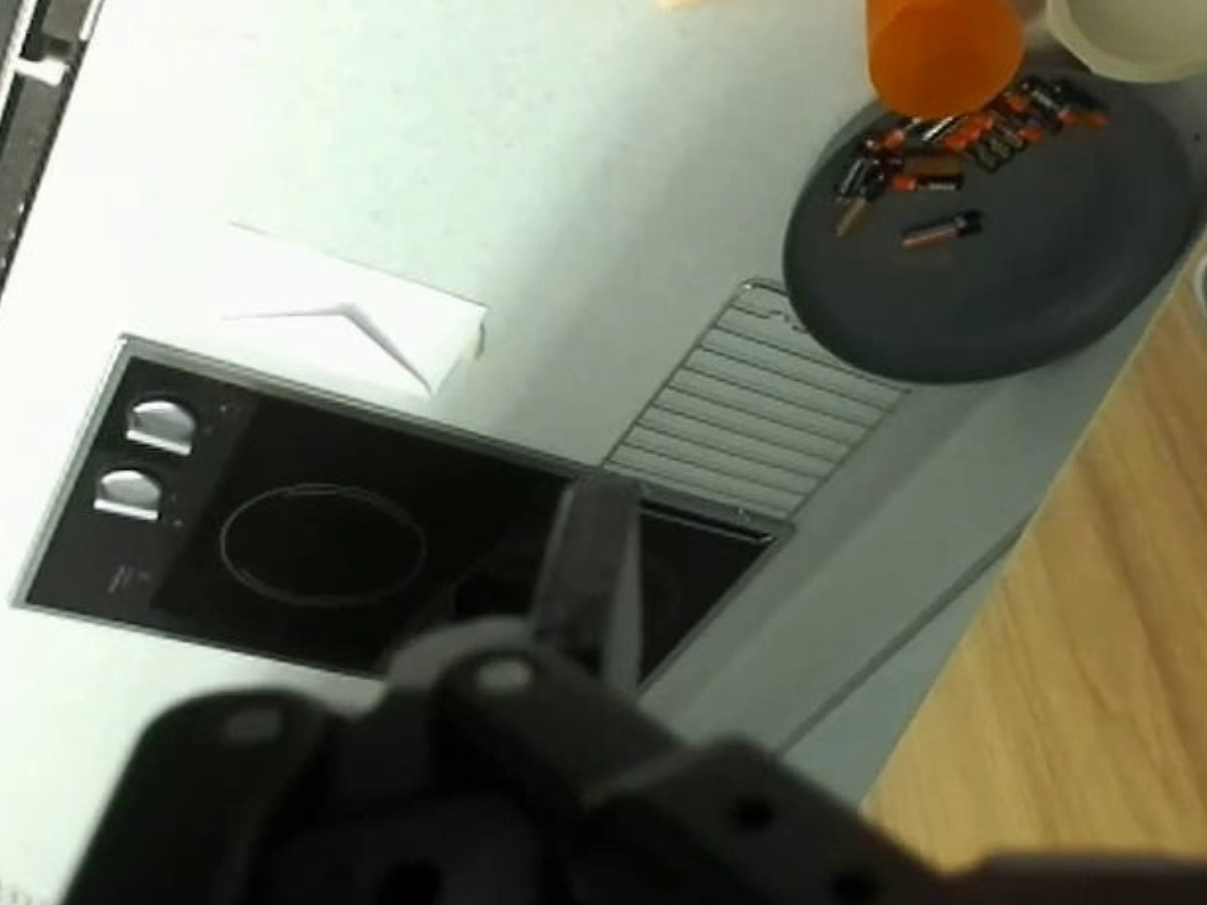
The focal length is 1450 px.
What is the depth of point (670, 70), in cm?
81.3
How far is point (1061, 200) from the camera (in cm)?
91.0
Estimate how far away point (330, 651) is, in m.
1.19
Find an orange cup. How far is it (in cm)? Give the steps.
Pixel: (937, 16)
Edges: (868, 29), (1022, 29)
Apparent size = 1022 - 868 = 154 px
Physical size ≈ 8.0 cm
Distance from the camera = focal length * physical size / apparent size = 1450 * 8.0 / 154 = 75.3 cm
